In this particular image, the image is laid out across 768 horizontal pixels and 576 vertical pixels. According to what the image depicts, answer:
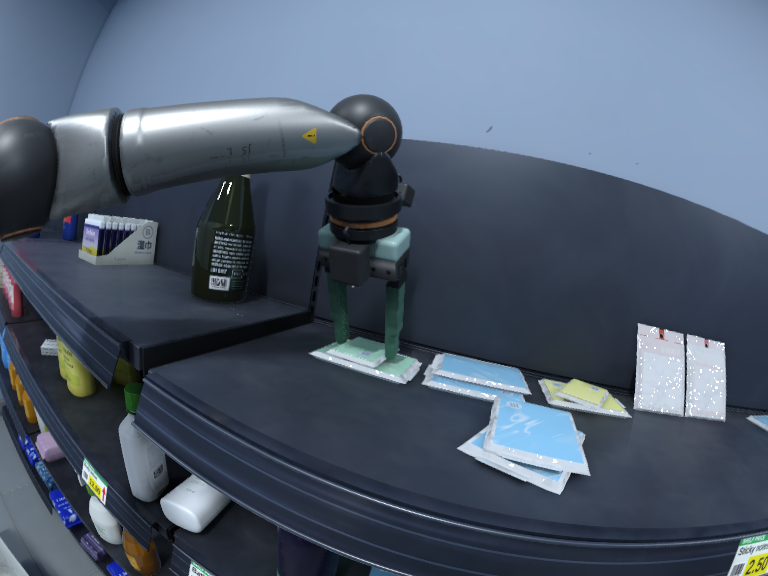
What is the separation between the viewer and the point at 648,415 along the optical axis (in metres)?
0.309

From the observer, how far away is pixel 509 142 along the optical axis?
0.503 metres

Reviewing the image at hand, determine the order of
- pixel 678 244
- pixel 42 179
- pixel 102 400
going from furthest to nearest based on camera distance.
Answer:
pixel 102 400, pixel 678 244, pixel 42 179

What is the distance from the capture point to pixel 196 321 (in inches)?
13.60

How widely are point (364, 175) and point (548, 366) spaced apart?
0.364 metres

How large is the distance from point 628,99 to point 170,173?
2.269ft

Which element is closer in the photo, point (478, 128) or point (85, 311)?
point (85, 311)

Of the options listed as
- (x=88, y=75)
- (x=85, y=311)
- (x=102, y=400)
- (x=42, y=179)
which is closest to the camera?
(x=42, y=179)

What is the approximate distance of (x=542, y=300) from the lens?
426mm

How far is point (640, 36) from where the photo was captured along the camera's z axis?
1.284 ft

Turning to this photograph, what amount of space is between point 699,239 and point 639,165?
0.560 feet

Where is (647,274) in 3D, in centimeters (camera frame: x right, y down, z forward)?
(37.8, -1.9, 37.4)

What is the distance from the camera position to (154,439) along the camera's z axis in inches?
7.82

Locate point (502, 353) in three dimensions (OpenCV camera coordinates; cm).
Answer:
(16.8, 9.3, 44.6)

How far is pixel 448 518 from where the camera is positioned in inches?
5.89

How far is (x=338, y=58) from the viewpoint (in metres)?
0.588

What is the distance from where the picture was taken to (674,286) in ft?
1.178

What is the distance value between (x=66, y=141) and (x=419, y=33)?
0.643 m

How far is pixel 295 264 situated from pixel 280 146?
34.1 cm

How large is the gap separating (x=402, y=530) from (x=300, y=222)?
0.475 meters

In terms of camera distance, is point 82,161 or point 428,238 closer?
point 82,161

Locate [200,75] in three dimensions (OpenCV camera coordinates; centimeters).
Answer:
(-52.6, -60.9, 71.7)

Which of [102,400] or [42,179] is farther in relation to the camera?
[102,400]
